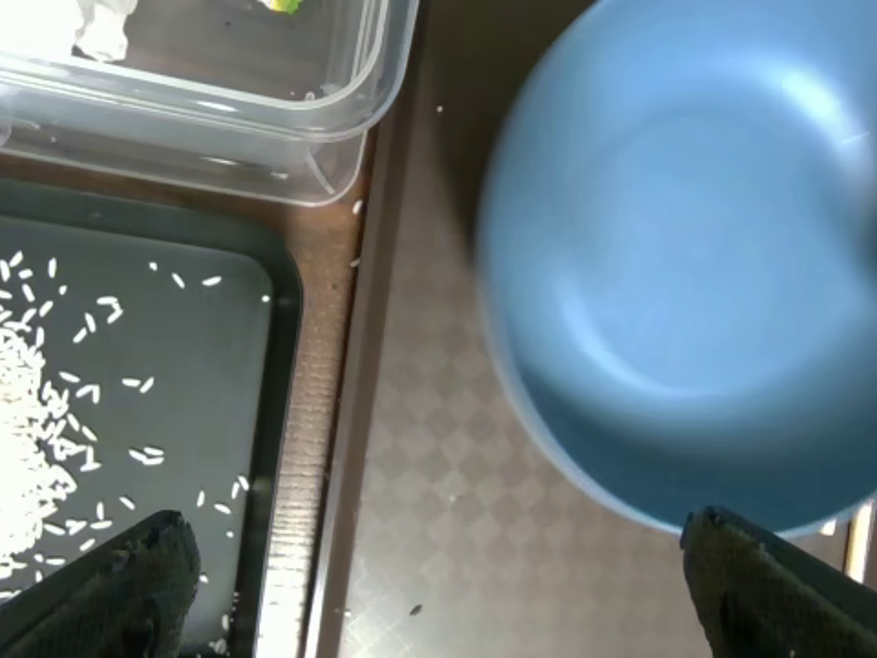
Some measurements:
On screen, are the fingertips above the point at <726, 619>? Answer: Yes.
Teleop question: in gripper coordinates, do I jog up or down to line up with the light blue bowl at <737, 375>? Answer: Move down.
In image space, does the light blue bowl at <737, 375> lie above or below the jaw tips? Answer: In the image, the light blue bowl at <737, 375> is above the jaw tips.
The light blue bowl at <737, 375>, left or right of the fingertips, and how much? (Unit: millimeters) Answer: It comes to 130 mm to the right.
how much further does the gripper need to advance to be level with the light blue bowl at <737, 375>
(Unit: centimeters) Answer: It's 14.9 cm.
